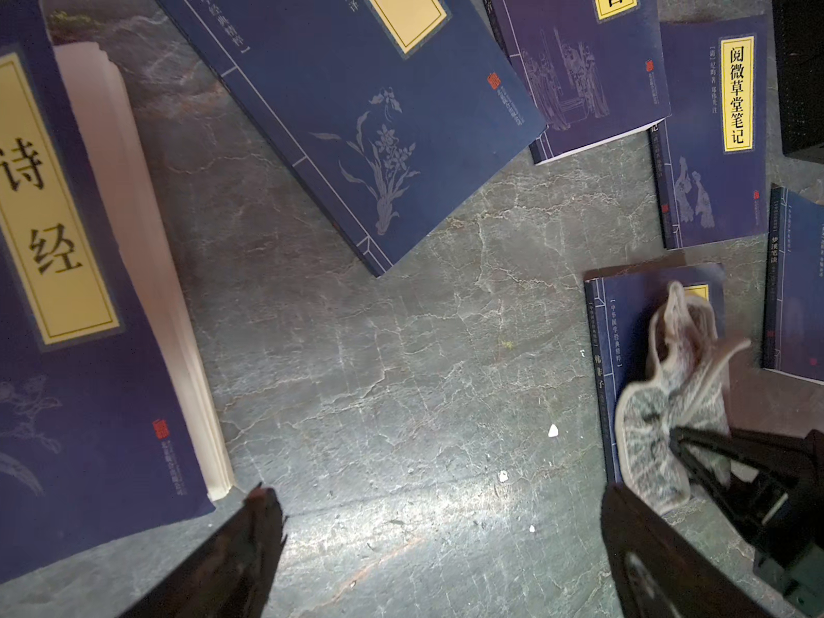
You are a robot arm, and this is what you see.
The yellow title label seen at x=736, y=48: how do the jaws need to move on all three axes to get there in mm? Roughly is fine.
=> right: 270mm / up: 143mm / forward: 321mm
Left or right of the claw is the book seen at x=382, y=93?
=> left
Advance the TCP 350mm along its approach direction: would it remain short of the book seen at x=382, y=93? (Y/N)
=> N
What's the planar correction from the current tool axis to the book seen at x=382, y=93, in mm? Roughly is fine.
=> left: 33mm / up: 100mm
